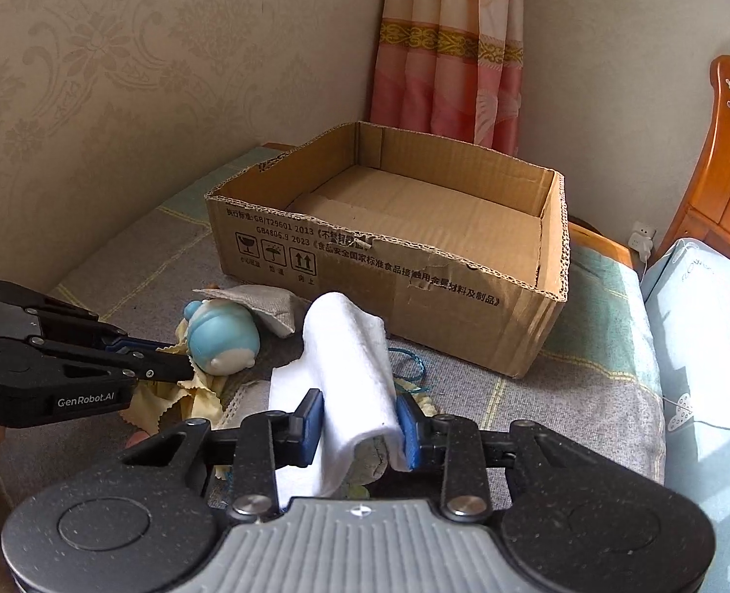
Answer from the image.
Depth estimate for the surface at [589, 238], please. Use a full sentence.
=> Seen from the camera, the surface at [589, 238] lies at a depth of 15.5 inches.
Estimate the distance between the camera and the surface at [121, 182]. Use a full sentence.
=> From the look of it, the surface at [121, 182] is 13.5 inches from the camera.
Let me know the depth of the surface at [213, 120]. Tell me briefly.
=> The scene depth at the surface at [213, 120] is 17.1 inches.
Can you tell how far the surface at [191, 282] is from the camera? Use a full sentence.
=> From where the picture was taken, the surface at [191, 282] is about 11.5 inches away.
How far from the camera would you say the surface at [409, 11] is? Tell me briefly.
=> The surface at [409, 11] sits 24.6 inches from the camera.
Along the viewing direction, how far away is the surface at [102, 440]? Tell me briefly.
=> The scene depth at the surface at [102, 440] is 7.0 inches.
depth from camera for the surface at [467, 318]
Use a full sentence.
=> From where the picture was taken, the surface at [467, 318] is about 8.4 inches away.
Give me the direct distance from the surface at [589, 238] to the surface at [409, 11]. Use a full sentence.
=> A straight line from the surface at [589, 238] to the surface at [409, 11] would be 25.0 inches long.
